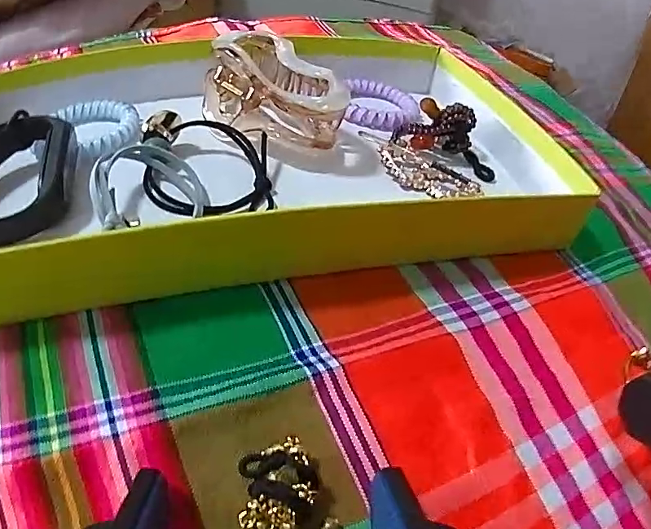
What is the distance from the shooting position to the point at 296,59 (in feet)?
0.745

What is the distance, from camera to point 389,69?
28.9 cm

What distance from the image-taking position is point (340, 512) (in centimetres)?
11.8

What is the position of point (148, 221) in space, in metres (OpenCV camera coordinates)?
(-0.065, -0.017, 0.179)

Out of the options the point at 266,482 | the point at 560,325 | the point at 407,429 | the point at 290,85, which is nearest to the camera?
the point at 266,482

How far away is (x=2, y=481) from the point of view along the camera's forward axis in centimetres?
10.2

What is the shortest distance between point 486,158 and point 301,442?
7.58 inches

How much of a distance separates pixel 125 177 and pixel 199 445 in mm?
124

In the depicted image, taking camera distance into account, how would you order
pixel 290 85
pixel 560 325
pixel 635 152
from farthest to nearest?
pixel 635 152 → pixel 290 85 → pixel 560 325

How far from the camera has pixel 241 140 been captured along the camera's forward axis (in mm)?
204

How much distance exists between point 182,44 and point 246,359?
181mm

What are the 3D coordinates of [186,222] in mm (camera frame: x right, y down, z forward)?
(-39, -13, 137)

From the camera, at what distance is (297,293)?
16.9cm

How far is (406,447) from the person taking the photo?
13.3 cm

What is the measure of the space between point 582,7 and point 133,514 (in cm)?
146.7

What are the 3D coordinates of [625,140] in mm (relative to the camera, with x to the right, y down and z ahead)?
(828, -373, 1183)

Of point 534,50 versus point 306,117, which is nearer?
point 306,117

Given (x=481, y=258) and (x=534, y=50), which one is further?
(x=534, y=50)

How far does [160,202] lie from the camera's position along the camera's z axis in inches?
7.27

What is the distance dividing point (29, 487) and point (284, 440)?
7.0 centimetres

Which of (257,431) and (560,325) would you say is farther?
(560,325)

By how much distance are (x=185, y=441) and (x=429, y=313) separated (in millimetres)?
93

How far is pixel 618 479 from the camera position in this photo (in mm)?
137
